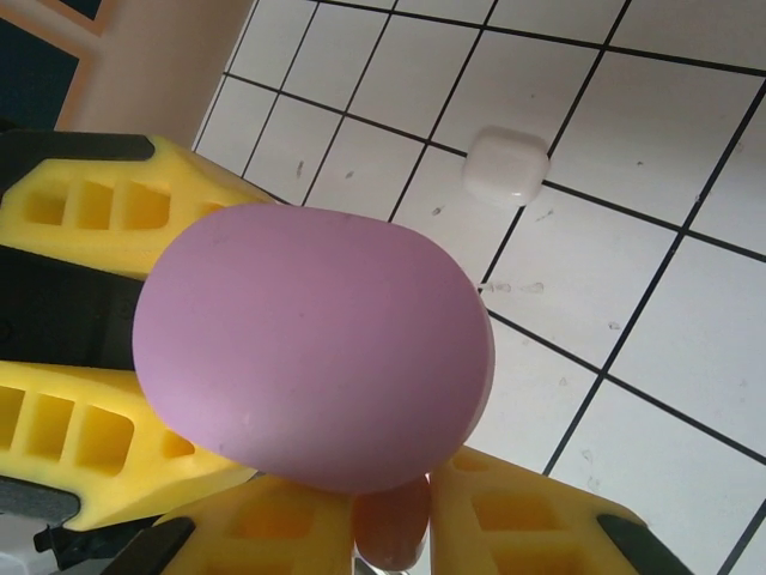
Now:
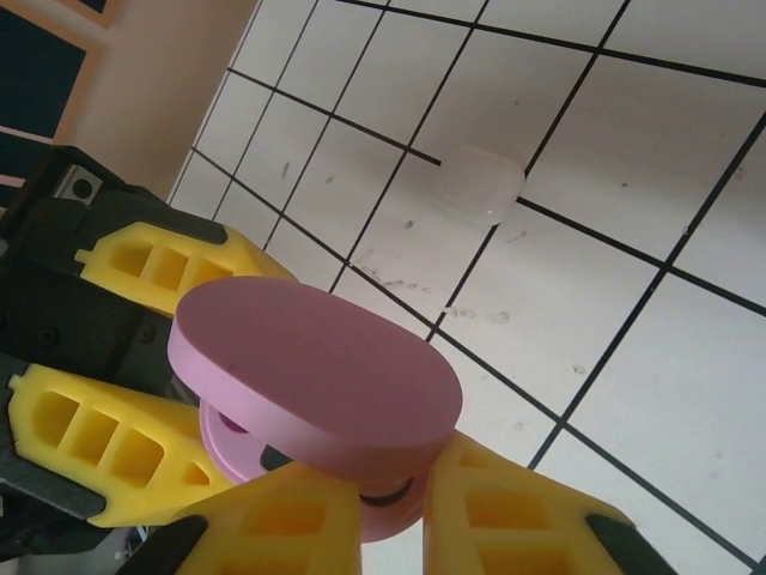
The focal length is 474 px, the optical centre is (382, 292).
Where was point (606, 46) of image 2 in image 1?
[611, 43]
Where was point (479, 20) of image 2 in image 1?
[488, 22]
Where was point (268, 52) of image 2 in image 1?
[268, 55]
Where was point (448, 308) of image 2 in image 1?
[484, 284]
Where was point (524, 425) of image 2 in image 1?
[568, 380]
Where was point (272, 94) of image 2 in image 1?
[277, 96]
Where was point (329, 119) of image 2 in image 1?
[343, 117]
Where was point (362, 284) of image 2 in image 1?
hidden
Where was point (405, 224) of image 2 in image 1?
[432, 211]
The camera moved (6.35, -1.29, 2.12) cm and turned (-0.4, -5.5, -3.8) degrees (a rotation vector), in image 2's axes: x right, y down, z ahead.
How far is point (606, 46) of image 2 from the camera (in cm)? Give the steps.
In image 1: (611, 43)
Lens distortion: small
Corrected for the turn = (611, 43) rotated by (0.4, 5.5, 3.8) degrees = (689, 43)
Shift in x = 689 - 606 = 83 px
Pixels from centre = 689 - 382 = 307 px
Depth = (focal length * move right - pixels from centre * move ahead) / shift = (474 * 6.35 - 307 * 2.12) / 83 = (3009.9 - 650.84) / 83 = 2359.06 / 83 = 28.4 cm
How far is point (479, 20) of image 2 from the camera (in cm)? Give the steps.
In image 1: (488, 22)
Lens distortion: small
Corrected for the turn = (488, 22) rotated by (0.4, 5.5, 3.8) degrees = (556, 19)
Shift in x = 556 - 479 = 77 px
Pixels from centre = 556 - 382 = 174 px
Depth = (focal length * move right - pixels from centre * move ahead) / shift = (474 * 6.35 - 174 * 2.12) / 77 = (3009.9 - 368.88) / 77 = 2641.02 / 77 = 34.3 cm
